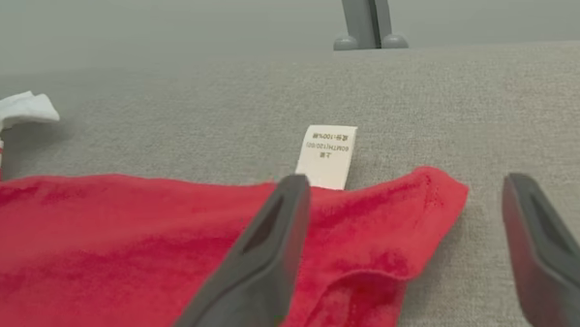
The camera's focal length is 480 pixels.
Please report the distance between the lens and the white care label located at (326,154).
22.6 cm.

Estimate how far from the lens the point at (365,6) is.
68.3 cm.

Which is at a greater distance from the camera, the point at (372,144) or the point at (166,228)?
The point at (372,144).

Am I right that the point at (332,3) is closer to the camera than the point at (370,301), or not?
No.

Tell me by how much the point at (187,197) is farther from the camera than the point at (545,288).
16.8 cm.

